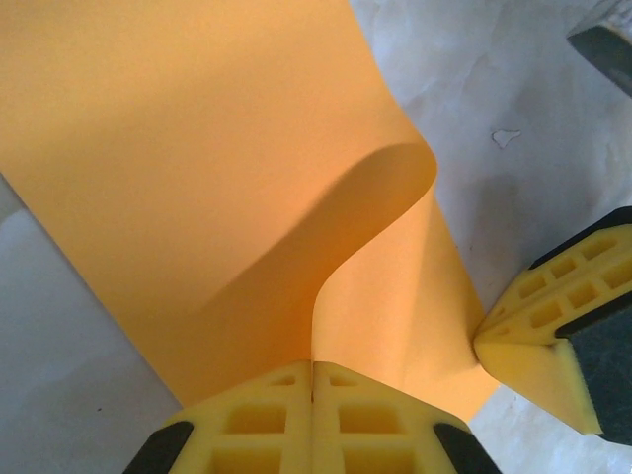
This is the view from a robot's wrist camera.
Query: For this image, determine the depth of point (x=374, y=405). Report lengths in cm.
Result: around 7.1 centimeters
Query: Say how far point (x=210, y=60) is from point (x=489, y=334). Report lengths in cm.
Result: around 12.1 centimeters
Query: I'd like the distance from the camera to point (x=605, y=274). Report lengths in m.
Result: around 0.112 meters
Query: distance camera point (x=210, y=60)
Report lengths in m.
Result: around 0.095 meters
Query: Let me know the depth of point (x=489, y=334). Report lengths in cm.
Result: around 13.3 centimeters
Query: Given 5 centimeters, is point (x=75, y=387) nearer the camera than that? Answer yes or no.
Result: no
